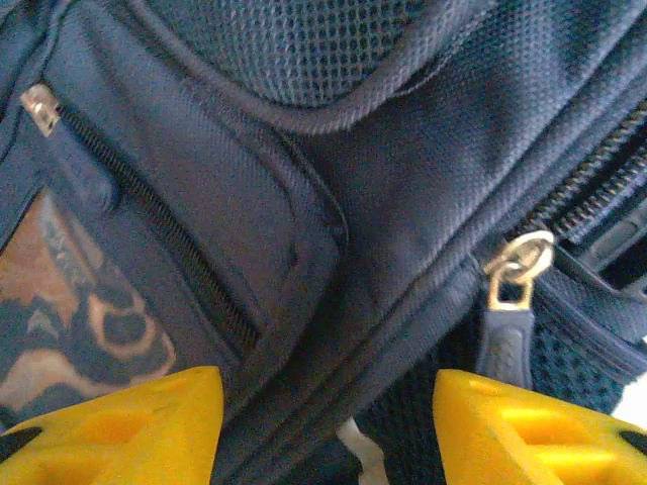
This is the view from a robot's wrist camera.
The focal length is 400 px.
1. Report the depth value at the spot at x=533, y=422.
0.072 m
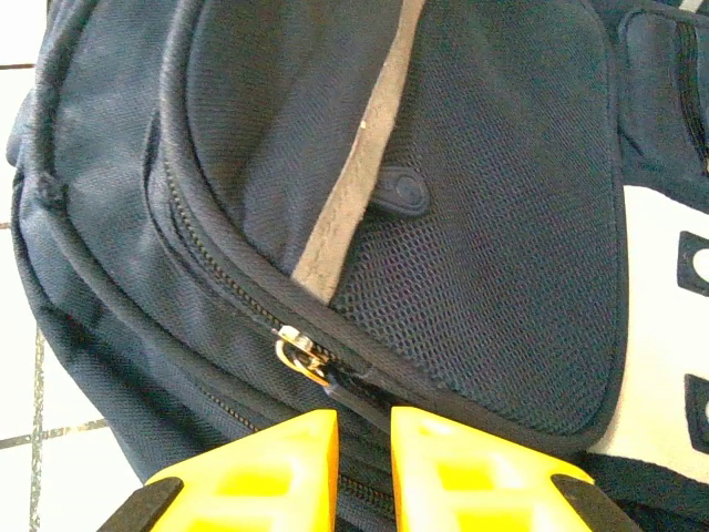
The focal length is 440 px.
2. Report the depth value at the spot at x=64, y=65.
0.112 m
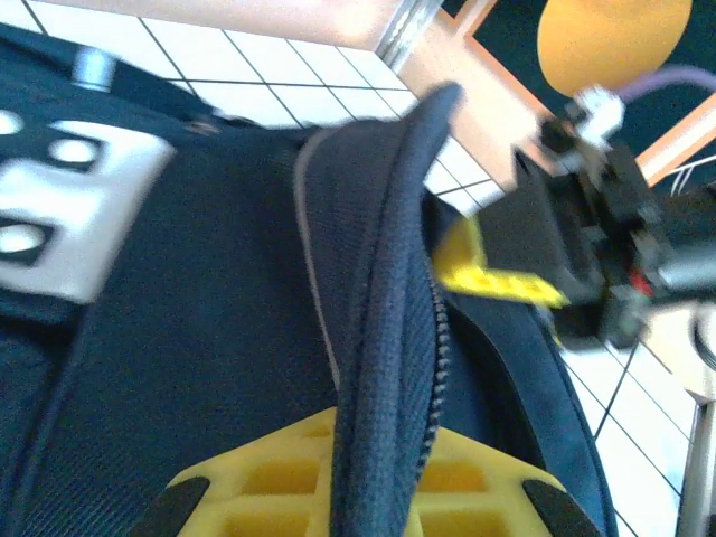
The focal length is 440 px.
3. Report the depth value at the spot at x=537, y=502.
0.058 m
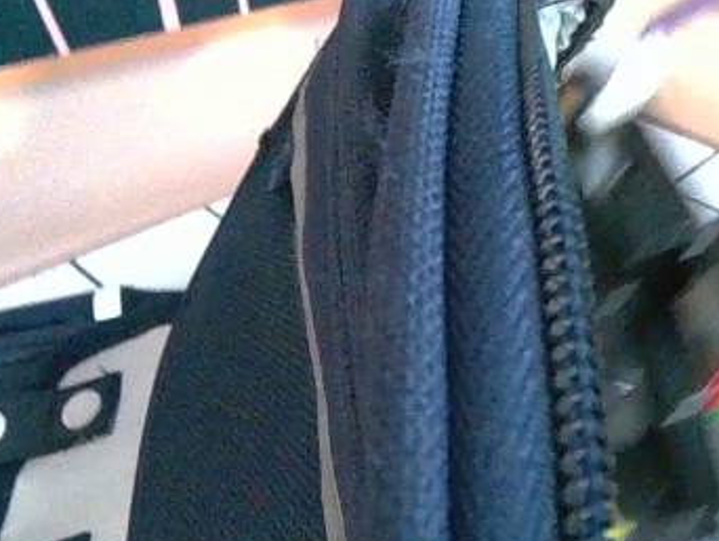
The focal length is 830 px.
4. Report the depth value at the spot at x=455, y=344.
0.067 m
